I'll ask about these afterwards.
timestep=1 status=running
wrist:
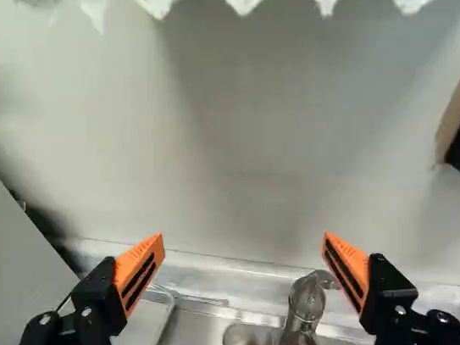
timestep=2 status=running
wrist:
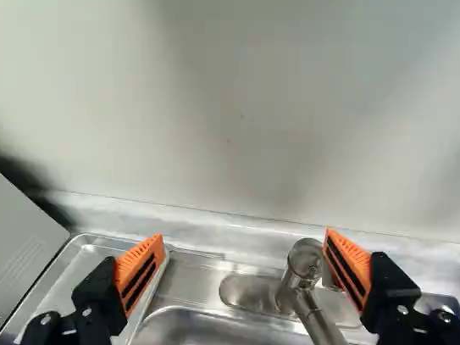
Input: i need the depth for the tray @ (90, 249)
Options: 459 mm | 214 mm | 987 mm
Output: 459 mm
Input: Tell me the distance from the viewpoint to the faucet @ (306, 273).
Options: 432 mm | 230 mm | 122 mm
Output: 230 mm
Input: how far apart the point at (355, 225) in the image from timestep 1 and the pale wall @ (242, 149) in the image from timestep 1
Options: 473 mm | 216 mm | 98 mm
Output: 216 mm
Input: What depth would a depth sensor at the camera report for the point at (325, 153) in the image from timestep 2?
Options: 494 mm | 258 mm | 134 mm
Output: 258 mm
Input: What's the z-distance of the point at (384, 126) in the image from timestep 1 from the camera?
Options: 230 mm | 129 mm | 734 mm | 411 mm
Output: 230 mm
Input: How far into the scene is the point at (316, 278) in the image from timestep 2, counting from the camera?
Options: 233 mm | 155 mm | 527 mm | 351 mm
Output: 233 mm
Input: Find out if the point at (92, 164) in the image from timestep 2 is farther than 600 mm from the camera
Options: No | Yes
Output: No
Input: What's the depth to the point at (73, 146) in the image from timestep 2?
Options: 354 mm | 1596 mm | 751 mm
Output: 354 mm
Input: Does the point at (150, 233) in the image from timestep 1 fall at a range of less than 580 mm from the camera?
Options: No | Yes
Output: Yes
